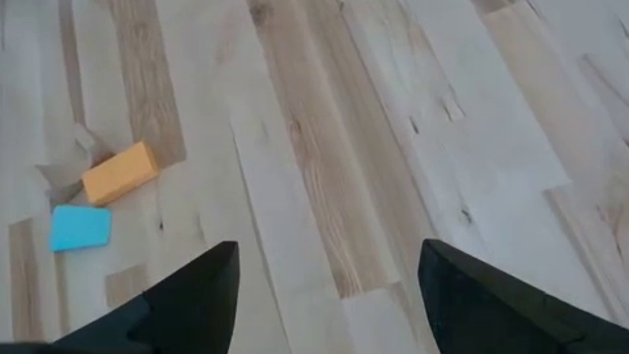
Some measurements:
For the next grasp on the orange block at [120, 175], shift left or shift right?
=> For the orange block at [120, 175], it's left.
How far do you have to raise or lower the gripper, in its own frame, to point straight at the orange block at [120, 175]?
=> The up/down move of the end effector in its own frame that lines it up with the orange block at [120, 175] is 59 mm down.
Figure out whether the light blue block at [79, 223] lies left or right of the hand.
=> Left for the light blue block at [79, 223].
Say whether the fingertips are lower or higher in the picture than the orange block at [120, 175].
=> The fingertips are lower in the picture.
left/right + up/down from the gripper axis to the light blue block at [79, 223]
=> Move the gripper 182 mm left and 92 mm down.
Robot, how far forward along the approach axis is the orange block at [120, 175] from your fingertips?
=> 237 mm along the approach axis.
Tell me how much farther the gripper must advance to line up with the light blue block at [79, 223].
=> 216 mm or so.
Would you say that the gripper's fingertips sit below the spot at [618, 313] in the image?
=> No.
